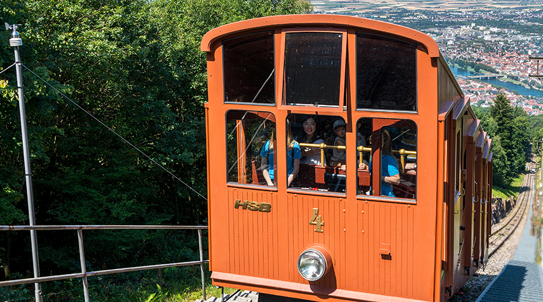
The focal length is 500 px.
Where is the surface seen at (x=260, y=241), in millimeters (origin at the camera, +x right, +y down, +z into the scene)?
(-128, 1122, 6272)

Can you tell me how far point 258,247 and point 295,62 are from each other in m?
2.31

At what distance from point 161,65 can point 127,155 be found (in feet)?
11.6

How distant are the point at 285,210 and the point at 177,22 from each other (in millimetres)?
20304

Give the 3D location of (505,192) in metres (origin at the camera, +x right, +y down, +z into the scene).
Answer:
(31.23, 5.60, 64.58)

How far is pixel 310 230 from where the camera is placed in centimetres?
591

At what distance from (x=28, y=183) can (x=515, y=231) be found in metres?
30.5

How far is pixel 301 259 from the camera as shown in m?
5.85

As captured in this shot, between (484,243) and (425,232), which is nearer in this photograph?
(425,232)

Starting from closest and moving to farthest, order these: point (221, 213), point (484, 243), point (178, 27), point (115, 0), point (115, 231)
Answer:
point (221, 213) → point (484, 243) → point (115, 231) → point (115, 0) → point (178, 27)

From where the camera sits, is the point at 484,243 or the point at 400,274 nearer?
the point at 400,274

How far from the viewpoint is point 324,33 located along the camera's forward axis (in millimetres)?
5629

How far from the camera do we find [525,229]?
3287 cm

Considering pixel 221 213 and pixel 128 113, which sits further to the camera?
pixel 128 113

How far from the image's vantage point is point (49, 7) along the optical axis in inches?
610

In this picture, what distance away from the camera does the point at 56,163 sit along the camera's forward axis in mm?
16771

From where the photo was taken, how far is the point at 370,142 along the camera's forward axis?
5.62 m

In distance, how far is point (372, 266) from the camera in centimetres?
570

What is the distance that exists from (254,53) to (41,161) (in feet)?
38.7

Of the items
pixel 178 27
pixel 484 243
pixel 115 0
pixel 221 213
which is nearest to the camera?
pixel 221 213

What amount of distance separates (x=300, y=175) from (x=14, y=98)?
293 inches

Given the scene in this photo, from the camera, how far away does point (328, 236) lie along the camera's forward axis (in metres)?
5.84

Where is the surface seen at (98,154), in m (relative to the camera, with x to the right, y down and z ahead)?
(-5.64, 0.10, 17.24)
